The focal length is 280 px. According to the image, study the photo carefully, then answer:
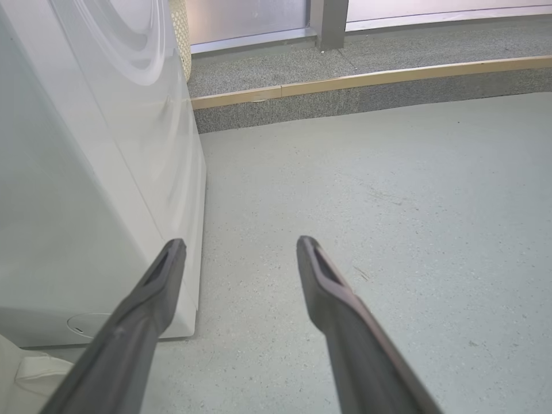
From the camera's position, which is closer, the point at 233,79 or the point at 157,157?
the point at 157,157

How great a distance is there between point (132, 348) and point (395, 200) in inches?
27.03

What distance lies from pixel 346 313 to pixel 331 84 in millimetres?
901

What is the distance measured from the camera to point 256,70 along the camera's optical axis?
92.7cm

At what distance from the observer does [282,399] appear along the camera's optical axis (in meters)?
0.399

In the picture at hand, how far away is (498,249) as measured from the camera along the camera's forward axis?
0.579m

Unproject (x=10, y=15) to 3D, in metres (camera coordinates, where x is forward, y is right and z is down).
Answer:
(0.124, -0.137, -0.100)

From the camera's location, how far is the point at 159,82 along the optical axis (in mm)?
383

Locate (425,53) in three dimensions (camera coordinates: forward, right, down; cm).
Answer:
(95.4, 47.7, -49.2)

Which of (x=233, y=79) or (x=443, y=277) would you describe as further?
(x=233, y=79)

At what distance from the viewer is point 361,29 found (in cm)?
102.6

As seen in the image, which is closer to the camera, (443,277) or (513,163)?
(443,277)

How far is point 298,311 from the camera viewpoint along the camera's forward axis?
49.2 centimetres

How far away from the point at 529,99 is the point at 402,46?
0.436 meters

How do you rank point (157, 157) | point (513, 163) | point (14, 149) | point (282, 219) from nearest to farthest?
point (14, 149) < point (157, 157) < point (282, 219) < point (513, 163)

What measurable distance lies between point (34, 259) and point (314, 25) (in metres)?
1.087

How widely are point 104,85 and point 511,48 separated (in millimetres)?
1243

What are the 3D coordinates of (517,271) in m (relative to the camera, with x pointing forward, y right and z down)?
(0.545, 0.429, 0.114)

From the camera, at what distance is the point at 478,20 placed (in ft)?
3.546

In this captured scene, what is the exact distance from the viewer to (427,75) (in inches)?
35.46

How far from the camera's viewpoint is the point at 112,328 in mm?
64

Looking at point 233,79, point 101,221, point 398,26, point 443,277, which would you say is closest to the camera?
point 101,221

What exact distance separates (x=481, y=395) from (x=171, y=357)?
44.9 cm
